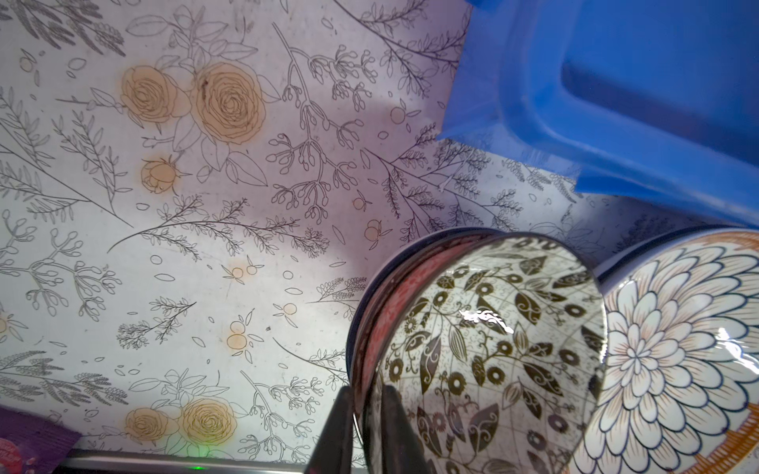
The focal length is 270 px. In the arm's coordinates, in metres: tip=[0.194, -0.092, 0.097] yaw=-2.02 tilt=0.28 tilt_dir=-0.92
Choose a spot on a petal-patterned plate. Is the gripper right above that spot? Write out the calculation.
Petal-patterned plate: at (676, 417)
Where the gripper would land: (365, 403)
Offset right in the image ≈ 0.268 m
Offset up in the image ≈ -0.104 m
Image right, in the arm's axes = (cos(yaw), sin(yaw)) = (cos(-2.02), sin(-2.02)) = (-0.434, -0.901)
Image up, in the arm's axes = (-sin(yaw), cos(yaw)) = (0.901, -0.434)
Move = offset right * image right + offset up * image up = 0.268 * (-0.434, -0.901) + (-0.104) * (0.901, -0.434) = (-0.210, -0.196) m
New position = tip + move = (0.194, -0.092) + (-0.210, -0.196) = (-0.016, -0.288) m
Length of the move = sqrt((-0.210)^2 + (-0.196)^2) = 0.287 m
Lined up (within 0.02 m)? 0.287 >= 0.02, so no
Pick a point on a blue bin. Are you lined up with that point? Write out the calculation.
Blue bin: at (602, 121)
Where the gripper would land: (365, 403)
Offset right in the image ≈ 0.067 m
Offset up in the image ≈ 0.087 m
Image right, in the arm's axes = (cos(yaw), sin(yaw)) = (cos(-2.02), sin(-2.02)) = (-0.434, -0.901)
Image up, in the arm's axes = (-sin(yaw), cos(yaw)) = (0.901, -0.434)
Move = offset right * image right + offset up * image up = 0.067 * (-0.434, -0.901) + 0.087 * (0.901, -0.434) = (0.049, -0.098) m
New position = tip + move = (0.194, -0.092) + (0.049, -0.098) = (0.243, -0.190) m
Length of the move = sqrt(0.049^2 + (-0.098)^2) = 0.110 m
Lined up (within 0.02 m)? 0.110 >= 0.02, so no
